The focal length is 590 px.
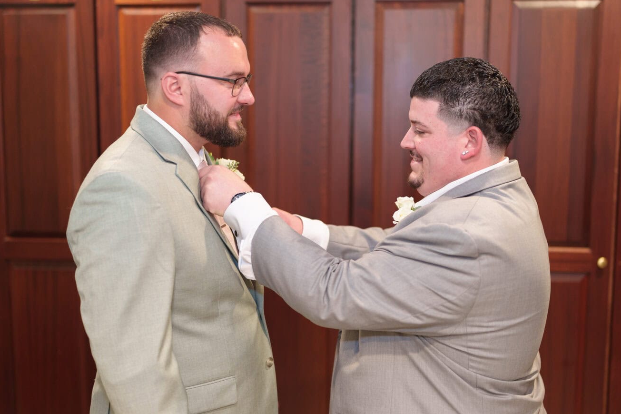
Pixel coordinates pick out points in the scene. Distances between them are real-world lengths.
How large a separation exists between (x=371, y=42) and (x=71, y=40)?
4.30 feet

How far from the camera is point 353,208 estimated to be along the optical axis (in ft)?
8.49

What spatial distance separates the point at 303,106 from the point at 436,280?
1402 mm

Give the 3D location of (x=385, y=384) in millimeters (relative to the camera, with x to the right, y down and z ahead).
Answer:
(181, 430, 1427)

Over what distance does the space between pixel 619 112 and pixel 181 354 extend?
2.07 metres

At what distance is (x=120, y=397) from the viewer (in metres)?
1.24

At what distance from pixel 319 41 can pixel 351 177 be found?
23.8 inches

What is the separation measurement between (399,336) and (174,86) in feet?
2.76

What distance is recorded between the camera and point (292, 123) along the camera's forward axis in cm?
255

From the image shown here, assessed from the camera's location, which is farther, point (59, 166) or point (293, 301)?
point (59, 166)

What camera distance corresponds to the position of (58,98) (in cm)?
261

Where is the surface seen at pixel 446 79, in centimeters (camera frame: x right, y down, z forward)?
(32, -30, 139)

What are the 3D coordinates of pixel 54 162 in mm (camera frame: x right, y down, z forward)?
(-1146, -200, 2641)

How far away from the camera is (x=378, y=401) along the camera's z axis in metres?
1.43

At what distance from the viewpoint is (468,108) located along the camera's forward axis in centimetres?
137

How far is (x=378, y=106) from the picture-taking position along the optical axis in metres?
2.52

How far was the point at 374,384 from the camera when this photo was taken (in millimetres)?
1438

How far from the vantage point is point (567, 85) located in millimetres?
2452

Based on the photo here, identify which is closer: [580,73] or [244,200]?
[244,200]

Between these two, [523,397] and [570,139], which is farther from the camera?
[570,139]

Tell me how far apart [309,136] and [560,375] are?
1.53m
